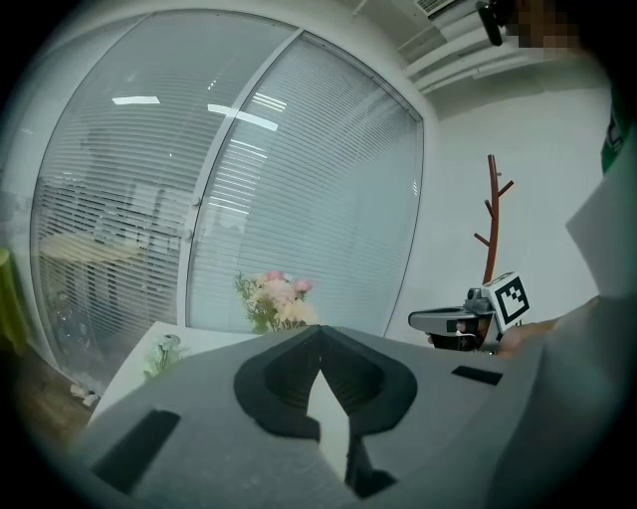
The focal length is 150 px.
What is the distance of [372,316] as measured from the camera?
32.77 inches

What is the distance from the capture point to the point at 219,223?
454 mm

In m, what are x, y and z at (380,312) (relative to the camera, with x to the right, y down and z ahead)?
(0.389, 0.372, 0.860)

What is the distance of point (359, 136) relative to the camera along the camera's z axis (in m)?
0.635

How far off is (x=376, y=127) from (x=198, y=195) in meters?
0.930

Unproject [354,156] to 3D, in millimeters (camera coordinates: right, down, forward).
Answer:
(176, -464, 637)

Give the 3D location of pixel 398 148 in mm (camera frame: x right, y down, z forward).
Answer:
(501, -653, 759)

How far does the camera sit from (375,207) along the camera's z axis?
0.726 metres

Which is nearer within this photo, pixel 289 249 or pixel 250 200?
pixel 250 200

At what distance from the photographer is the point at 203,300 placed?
1.500ft

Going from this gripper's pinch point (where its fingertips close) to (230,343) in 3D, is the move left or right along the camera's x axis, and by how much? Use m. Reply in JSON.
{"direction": "left", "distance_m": 0.309}

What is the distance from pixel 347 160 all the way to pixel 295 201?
0.331m

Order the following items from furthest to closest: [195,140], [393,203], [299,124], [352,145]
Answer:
[393,203] > [352,145] > [299,124] > [195,140]

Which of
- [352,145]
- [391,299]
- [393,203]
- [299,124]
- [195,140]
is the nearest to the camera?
[195,140]

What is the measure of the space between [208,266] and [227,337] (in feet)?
0.864

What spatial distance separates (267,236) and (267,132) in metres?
0.401

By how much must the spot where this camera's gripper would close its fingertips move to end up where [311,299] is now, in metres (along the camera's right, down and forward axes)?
(-0.039, 0.152, 0.531)

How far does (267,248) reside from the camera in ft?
1.756

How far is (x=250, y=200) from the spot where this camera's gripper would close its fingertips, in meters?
0.509

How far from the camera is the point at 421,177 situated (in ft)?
2.801

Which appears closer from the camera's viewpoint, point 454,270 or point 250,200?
point 250,200

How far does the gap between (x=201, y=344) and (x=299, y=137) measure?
0.835 metres

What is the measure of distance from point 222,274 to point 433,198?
120.1 cm

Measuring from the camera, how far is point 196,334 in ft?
1.314

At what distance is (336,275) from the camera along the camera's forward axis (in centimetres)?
68.1

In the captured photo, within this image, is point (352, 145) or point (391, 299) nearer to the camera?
point (352, 145)

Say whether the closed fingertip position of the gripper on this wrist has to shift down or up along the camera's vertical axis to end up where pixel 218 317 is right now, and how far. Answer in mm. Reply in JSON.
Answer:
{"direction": "down", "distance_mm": 193}
